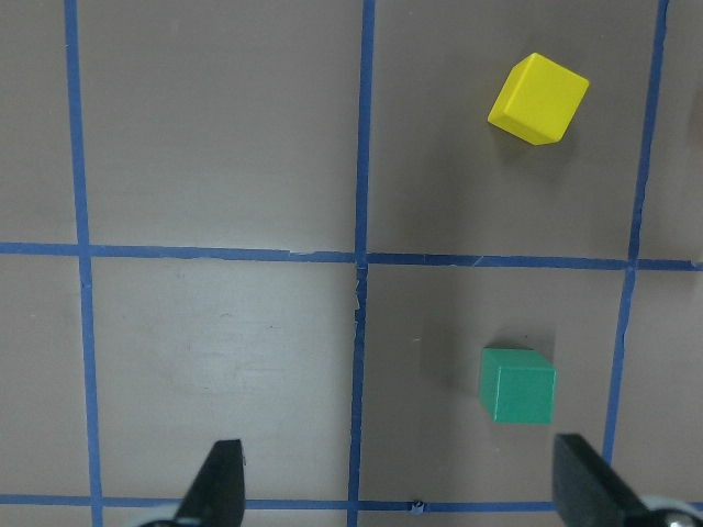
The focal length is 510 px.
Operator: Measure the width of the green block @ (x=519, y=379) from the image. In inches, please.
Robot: About 2.5 inches.
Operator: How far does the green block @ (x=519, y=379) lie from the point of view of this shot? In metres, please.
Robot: About 0.419 metres.
